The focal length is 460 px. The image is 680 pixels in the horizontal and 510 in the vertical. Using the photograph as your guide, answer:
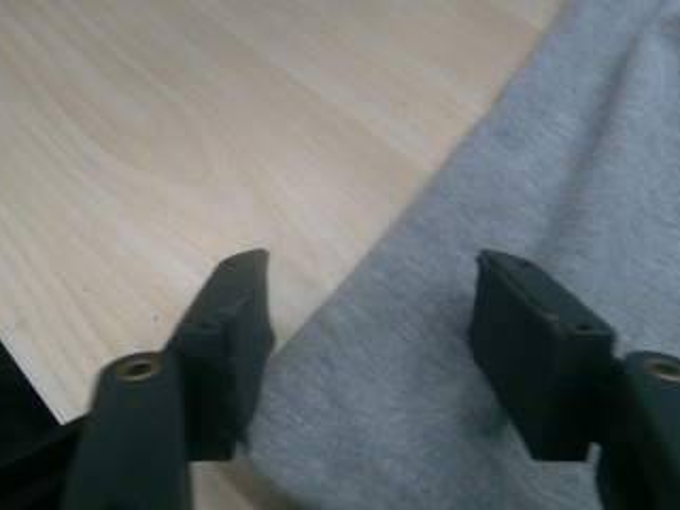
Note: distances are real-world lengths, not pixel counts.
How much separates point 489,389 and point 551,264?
0.032 m

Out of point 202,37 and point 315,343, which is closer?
point 315,343

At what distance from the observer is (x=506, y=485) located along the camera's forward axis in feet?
0.267

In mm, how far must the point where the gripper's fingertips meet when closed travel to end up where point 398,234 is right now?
20

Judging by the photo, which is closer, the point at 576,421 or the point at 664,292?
the point at 576,421

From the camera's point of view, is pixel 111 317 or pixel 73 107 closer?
pixel 111 317

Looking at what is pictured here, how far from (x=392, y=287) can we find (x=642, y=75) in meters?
0.117

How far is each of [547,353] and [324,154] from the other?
9.0 cm

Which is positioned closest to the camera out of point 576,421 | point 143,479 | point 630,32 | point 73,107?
point 143,479

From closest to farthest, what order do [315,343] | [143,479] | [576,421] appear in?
[143,479] < [576,421] < [315,343]

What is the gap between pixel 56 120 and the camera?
0.140m

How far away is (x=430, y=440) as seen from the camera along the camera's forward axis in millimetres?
83

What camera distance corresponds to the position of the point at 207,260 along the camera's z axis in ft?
0.394

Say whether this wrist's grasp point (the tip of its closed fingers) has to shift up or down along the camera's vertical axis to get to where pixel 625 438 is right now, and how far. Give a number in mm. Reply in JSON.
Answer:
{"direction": "down", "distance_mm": 17}

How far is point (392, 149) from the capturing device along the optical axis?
0.140m

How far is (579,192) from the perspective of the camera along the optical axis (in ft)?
0.422

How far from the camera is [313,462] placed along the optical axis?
0.266 feet

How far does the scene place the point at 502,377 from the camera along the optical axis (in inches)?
3.16

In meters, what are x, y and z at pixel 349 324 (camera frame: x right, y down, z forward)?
(0.002, 0.014, 0.095)

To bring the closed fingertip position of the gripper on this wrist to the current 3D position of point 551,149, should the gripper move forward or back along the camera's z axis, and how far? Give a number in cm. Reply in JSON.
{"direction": "forward", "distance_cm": 2.9}

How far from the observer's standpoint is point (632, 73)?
148mm

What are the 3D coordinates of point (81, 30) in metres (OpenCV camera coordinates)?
(-0.091, -0.079, 0.159)

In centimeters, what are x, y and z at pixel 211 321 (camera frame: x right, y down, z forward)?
(-1.9, 1.0, 6.8)

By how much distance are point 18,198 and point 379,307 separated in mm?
106

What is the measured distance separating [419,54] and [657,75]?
7.5 cm

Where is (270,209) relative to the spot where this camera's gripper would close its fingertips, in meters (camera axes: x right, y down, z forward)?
(-0.025, -0.019, 0.015)

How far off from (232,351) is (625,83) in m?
0.149
